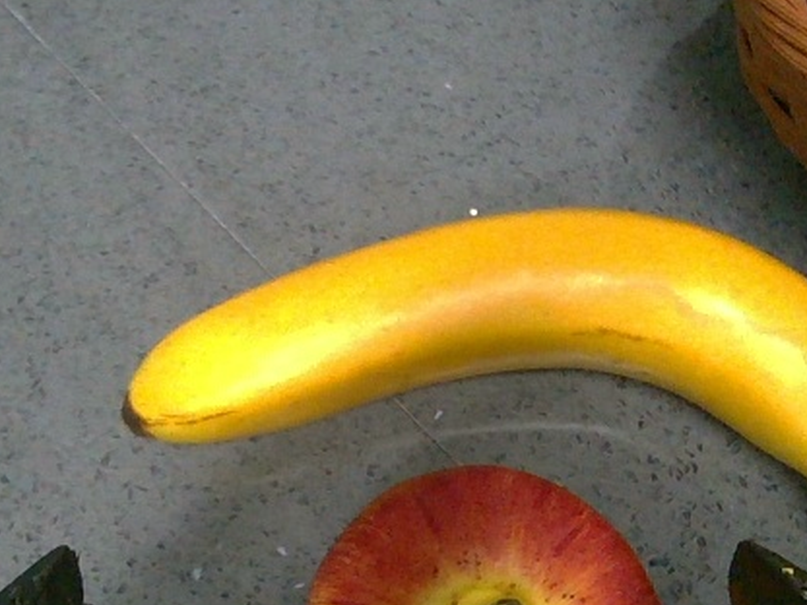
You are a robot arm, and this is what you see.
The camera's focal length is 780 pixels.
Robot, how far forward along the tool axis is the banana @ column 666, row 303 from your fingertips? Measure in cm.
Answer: 8.9
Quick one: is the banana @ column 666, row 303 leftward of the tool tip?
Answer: No
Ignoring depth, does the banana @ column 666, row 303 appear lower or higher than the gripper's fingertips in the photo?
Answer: Higher
